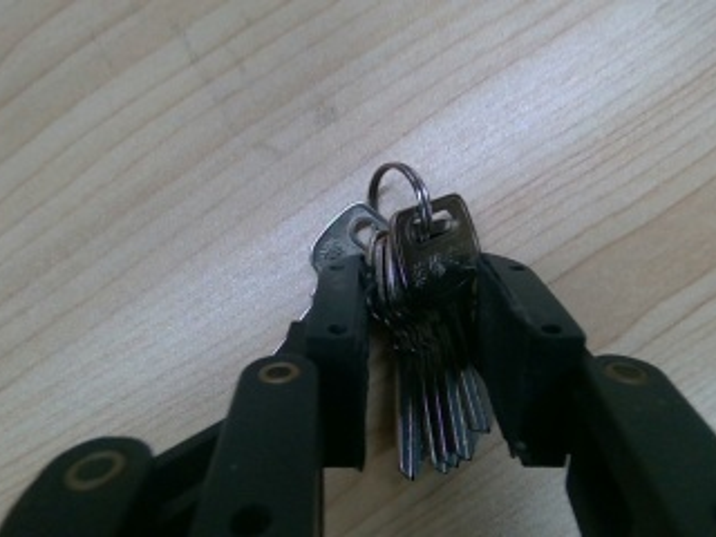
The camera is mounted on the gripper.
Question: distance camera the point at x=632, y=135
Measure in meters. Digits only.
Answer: 0.113

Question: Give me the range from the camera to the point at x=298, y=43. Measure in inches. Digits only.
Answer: 4.7

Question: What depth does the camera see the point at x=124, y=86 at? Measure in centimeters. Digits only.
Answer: 12.0

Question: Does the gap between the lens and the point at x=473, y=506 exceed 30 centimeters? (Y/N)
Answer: N

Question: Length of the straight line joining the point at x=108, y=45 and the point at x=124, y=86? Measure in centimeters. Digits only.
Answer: 1.1

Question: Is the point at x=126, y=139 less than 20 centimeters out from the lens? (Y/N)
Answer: Y

